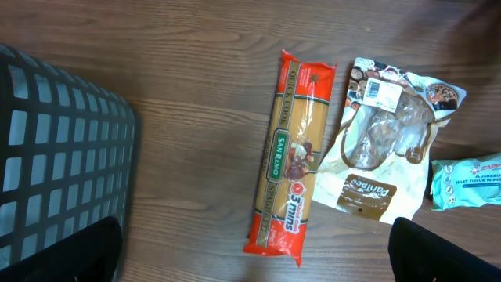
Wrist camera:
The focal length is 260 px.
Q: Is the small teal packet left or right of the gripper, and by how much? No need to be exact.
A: right 30 cm
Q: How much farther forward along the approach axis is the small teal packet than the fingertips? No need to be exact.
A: 23 cm
